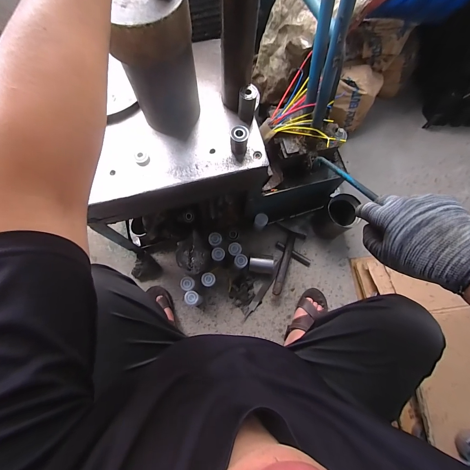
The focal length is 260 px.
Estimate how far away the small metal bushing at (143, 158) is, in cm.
58.4
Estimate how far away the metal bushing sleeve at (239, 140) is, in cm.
58.0
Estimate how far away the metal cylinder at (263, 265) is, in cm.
92.9
